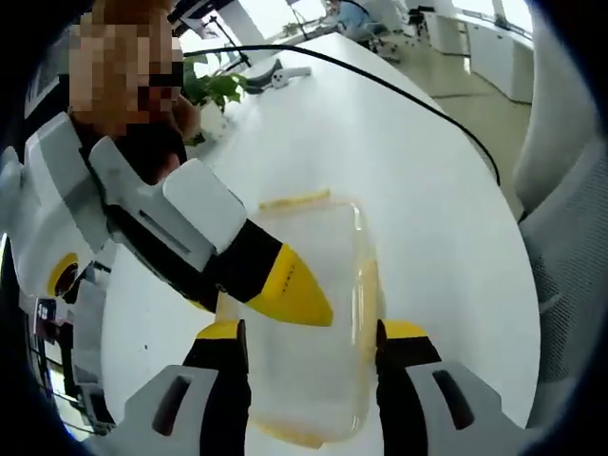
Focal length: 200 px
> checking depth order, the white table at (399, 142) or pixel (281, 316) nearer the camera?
pixel (281, 316)
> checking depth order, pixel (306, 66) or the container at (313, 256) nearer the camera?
container at (313, 256)
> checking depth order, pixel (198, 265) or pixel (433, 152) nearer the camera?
pixel (198, 265)
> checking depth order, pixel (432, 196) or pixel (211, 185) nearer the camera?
pixel (211, 185)
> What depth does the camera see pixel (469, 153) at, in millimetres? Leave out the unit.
183
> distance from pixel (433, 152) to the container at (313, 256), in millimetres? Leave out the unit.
198
